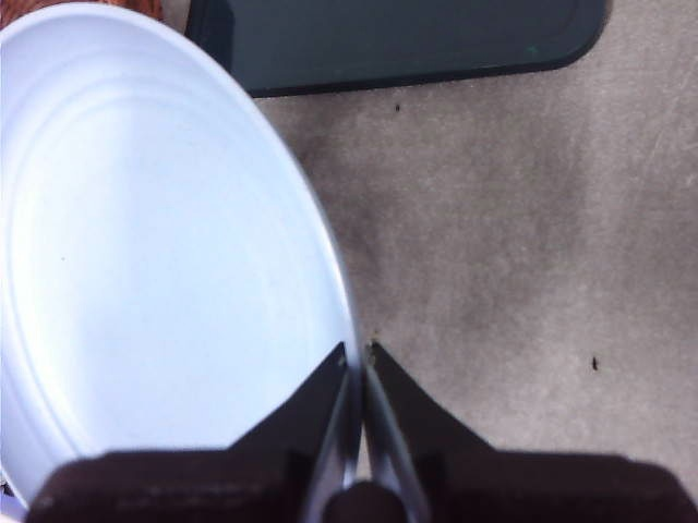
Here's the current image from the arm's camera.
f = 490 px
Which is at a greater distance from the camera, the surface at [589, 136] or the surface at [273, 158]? surface at [589, 136]
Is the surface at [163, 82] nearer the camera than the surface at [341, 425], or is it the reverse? surface at [341, 425]
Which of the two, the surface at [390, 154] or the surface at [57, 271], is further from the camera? surface at [390, 154]
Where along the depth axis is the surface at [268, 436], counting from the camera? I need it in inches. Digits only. 3.3
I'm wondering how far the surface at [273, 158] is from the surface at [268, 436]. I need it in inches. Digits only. 3.2
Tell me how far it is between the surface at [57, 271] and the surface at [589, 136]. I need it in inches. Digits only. 9.5
